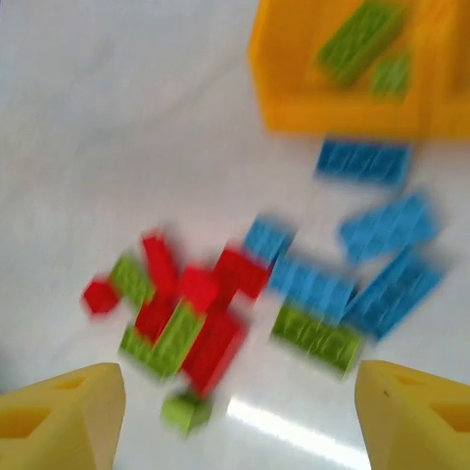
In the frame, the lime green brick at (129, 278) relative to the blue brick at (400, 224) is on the left.
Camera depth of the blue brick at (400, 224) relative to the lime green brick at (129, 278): closer.
